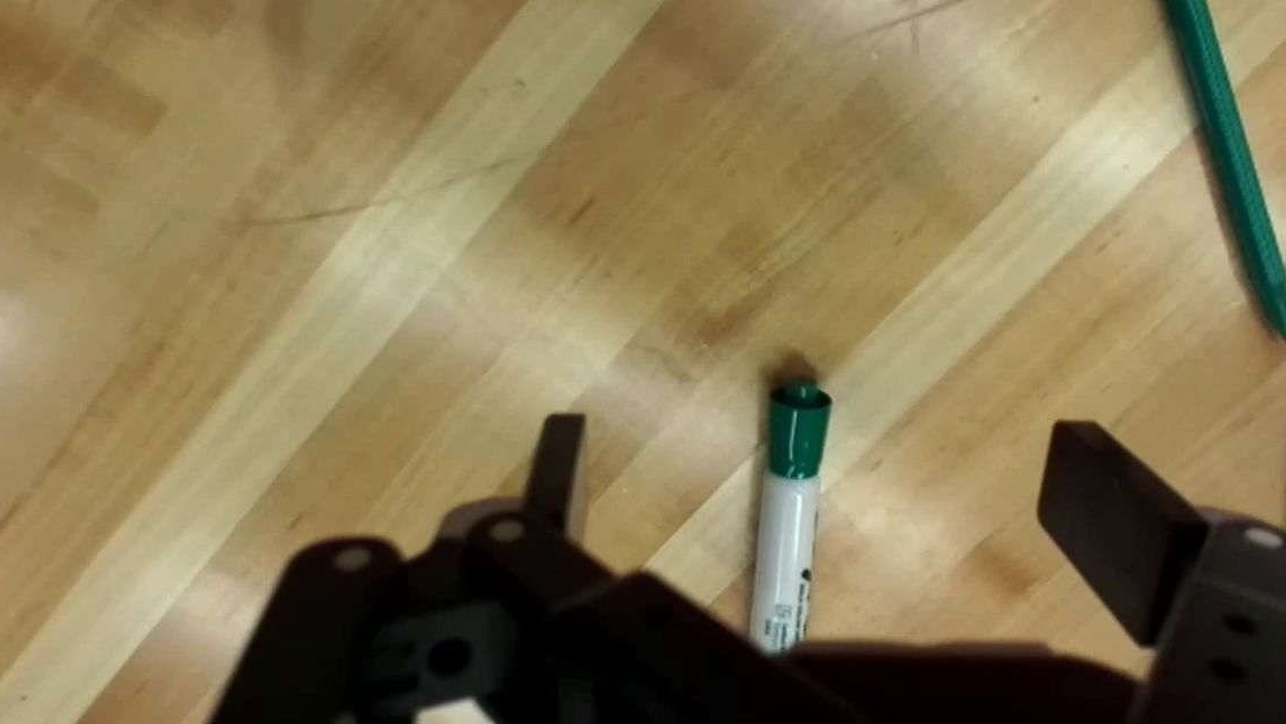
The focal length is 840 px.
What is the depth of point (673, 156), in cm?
22.8
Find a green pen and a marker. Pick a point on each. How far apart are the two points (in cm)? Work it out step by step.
Green pen: pixel (1224, 140), depth ≈ 22.7 cm
Marker: pixel (787, 540), depth ≈ 25.3 cm
Offset in the image plane ≈ 16.2 cm
Depth offset = 25.3 - 22.7 = 2.6 cm
Distance = √(offset in the image plane² + depth offset²) = √(16.2² + 2.6²) = 16.4 cm
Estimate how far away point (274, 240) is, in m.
0.229
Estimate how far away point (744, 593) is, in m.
0.277
